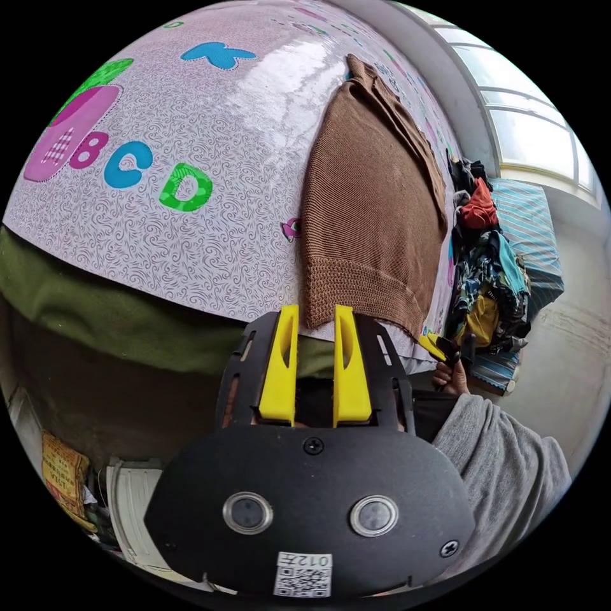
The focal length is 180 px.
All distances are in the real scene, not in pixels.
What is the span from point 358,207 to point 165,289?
0.770ft

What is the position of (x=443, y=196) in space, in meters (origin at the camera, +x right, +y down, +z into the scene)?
(0.460, -0.382, 0.425)

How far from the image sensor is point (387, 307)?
28.4 centimetres

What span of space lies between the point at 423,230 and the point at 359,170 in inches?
10.13

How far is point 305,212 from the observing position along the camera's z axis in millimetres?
161

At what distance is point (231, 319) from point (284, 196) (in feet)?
0.411

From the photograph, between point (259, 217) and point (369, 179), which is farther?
point (369, 179)

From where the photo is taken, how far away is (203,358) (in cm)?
14.5

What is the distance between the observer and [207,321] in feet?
0.450

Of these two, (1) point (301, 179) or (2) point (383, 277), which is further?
(2) point (383, 277)

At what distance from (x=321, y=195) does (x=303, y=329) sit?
14.9 cm

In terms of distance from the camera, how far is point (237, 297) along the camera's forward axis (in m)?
0.142

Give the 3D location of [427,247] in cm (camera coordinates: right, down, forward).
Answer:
(30.9, -16.1, 38.4)

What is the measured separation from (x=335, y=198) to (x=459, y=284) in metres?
0.972

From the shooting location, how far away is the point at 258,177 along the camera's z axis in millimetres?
131

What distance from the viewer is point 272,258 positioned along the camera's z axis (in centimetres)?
15.9

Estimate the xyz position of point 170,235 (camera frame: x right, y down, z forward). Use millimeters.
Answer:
(-101, -55, 103)

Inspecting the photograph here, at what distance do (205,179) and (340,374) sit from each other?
0.555 ft

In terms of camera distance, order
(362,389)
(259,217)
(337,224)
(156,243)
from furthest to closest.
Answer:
(337,224), (259,217), (156,243), (362,389)

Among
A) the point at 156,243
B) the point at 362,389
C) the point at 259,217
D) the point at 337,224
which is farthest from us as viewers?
the point at 337,224

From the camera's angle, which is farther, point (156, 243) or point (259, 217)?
point (259, 217)

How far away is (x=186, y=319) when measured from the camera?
0.126 m

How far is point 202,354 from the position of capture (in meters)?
0.143
